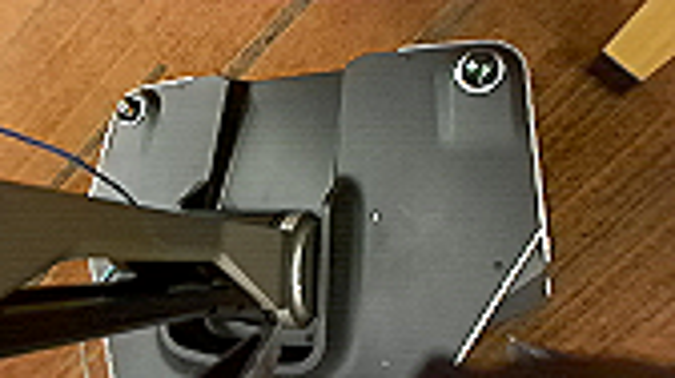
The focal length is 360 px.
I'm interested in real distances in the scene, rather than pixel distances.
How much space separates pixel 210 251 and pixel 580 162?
2.034 ft

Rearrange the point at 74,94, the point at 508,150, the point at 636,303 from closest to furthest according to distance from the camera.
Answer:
the point at 508,150 → the point at 636,303 → the point at 74,94

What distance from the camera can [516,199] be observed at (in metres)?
0.390

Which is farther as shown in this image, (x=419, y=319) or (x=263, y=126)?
(x=263, y=126)

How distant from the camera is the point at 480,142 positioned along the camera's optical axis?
0.417 m

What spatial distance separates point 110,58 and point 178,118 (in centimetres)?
62.2

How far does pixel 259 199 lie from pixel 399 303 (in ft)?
0.788

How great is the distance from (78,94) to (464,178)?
1.088 meters

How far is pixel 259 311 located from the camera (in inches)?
14.31

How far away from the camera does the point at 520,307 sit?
1.276 ft

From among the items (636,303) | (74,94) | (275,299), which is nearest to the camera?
(275,299)

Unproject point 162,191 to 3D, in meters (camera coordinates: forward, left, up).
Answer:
(0.537, 0.257, -0.003)

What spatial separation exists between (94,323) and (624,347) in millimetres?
715

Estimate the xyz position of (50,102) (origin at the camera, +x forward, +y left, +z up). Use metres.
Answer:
(1.042, 0.825, 0.250)

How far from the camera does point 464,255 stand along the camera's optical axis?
1.270 ft

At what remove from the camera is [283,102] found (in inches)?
21.67

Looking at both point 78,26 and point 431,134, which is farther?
point 78,26

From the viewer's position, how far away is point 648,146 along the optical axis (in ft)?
1.959

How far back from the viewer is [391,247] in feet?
1.332

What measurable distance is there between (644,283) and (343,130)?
1.780 ft

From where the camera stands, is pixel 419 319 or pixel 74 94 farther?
pixel 74 94

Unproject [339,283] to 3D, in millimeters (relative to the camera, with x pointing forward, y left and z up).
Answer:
(406, -3, -106)

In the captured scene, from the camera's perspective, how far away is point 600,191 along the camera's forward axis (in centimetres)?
60.8
